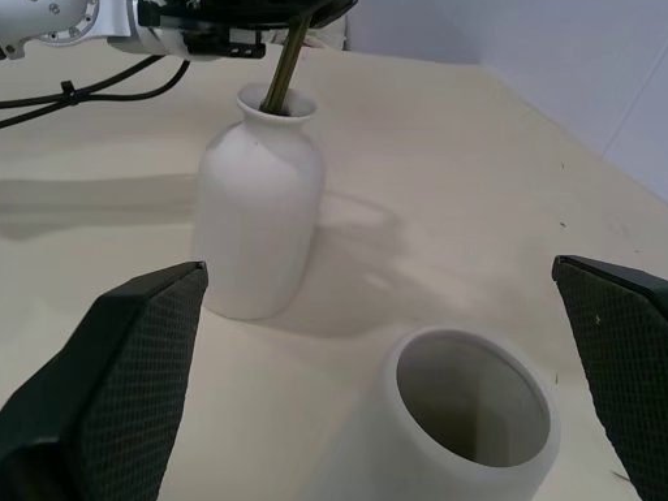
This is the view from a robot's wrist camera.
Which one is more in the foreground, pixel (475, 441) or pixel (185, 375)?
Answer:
pixel (185, 375)
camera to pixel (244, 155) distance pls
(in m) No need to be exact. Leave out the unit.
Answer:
0.27
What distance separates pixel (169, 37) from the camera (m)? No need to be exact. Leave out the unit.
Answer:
0.29
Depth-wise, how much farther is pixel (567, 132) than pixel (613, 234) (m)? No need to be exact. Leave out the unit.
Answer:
0.22
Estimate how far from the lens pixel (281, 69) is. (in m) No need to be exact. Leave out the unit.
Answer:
0.26
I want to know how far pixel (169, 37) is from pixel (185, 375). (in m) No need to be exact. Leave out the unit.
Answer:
0.25
